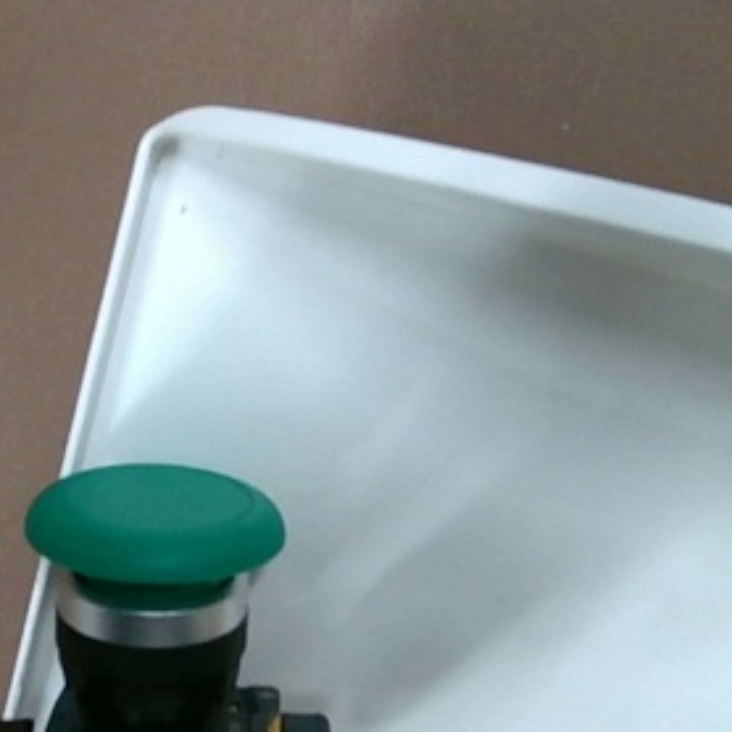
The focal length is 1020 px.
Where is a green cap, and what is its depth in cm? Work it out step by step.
Position in the image: (135, 527)
Edges: (27, 534), (283, 534)
Apparent size = 283 − 27 = 256 px
Physical size ≈ 3.8 cm
Distance from the camera = focal length × physical size ÷ apparent size = 1020 × 3.8 ÷ 256 = 15.1 cm
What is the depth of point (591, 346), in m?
0.177
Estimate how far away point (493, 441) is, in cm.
18.4
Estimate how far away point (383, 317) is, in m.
0.182
